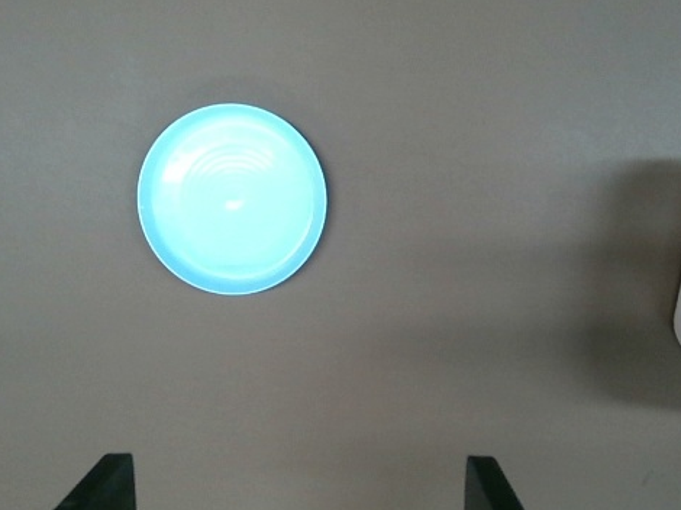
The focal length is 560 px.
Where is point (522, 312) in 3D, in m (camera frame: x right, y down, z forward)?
(0.187, 0.059, 0.578)

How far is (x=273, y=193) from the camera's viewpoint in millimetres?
560

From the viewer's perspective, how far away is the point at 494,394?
58.7 centimetres

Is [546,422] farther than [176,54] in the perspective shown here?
Yes

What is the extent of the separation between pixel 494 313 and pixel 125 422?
16.01 inches

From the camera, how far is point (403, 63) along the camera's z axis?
55.4cm

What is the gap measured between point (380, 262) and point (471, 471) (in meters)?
0.435

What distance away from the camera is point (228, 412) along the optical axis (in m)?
0.588

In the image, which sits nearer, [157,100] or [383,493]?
[157,100]

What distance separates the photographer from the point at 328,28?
551mm

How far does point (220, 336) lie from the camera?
0.581 metres

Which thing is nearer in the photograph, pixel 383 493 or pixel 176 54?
pixel 176 54

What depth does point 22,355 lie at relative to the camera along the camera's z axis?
58.3 cm

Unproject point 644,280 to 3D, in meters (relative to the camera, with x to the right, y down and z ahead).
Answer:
(0.311, 0.026, 0.575)

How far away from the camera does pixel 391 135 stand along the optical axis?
561mm

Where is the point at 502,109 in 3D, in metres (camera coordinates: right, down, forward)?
(0.159, -0.143, 0.558)

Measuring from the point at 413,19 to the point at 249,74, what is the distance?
0.167 meters

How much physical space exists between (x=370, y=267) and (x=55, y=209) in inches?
12.80

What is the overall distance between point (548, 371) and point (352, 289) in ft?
0.732

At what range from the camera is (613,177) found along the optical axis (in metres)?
0.565

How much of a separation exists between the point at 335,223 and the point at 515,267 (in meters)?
0.188
